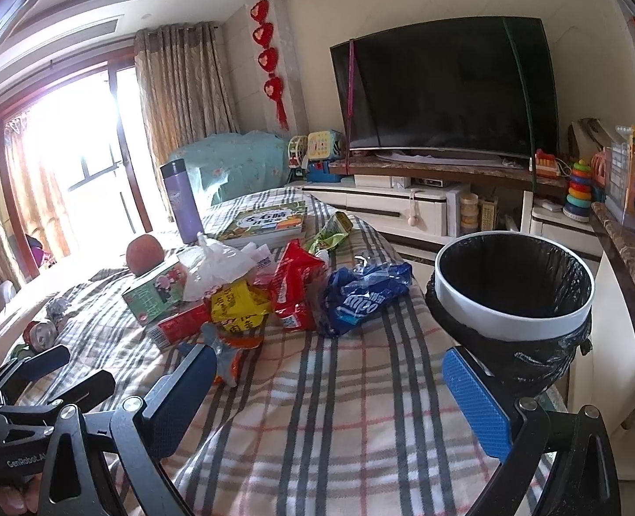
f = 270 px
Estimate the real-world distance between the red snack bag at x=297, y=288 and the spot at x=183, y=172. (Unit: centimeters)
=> 47.7
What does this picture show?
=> It shows grippers reaching over a plaid-covered surface scattered with wrappers and packages, with a bin and a television nearby.
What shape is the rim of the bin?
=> The rim of the bin is round.
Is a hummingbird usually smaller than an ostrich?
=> Yes, a hummingbird is far smaller than an ostrich.
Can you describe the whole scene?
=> A room has a plaid cloth in the foreground, with snack wrappers, a box, a tall purple container and other items piled on it. A bin lined with a black bag is held by a gripper on the right, and a large dark television sits on a stand behind. Bright light comes through a curtained window on the left, and red heart-shaped decorations hang on the wall.
